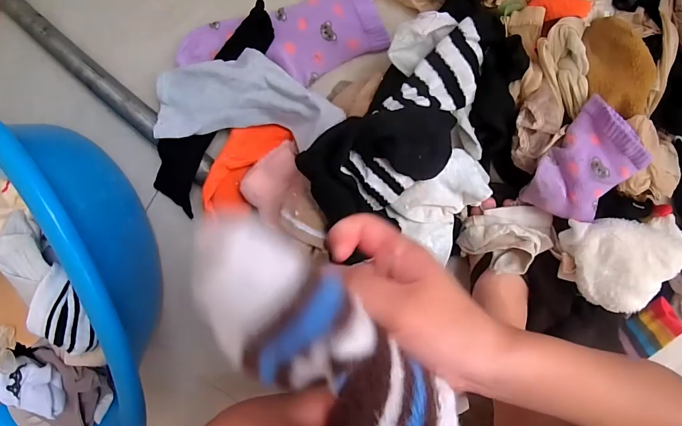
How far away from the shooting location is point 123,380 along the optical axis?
0.315 meters

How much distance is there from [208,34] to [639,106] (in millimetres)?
456

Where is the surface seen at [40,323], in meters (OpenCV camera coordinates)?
(-0.274, 0.087, 0.282)

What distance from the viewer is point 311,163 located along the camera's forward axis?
0.340 m

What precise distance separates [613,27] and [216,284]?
0.433 metres

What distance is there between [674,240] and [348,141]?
0.348 meters

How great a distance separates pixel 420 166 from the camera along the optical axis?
346 mm

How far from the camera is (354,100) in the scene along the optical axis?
1.267 ft

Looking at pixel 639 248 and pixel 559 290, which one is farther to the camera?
pixel 559 290

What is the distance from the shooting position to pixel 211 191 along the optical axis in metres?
0.433

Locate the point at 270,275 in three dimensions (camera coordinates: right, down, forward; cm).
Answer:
(-2.8, 2.4, 15.5)

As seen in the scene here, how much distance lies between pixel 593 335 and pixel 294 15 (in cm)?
51.8

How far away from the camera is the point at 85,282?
282 mm

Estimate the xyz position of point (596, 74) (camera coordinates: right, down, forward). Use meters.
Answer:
(0.251, -0.149, 0.337)

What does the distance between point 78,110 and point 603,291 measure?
64.1cm

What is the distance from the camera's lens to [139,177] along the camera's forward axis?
18.70 inches

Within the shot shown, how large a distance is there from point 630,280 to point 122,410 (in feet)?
1.740

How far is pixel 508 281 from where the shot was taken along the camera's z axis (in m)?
0.416

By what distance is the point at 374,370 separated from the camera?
0.579 feet
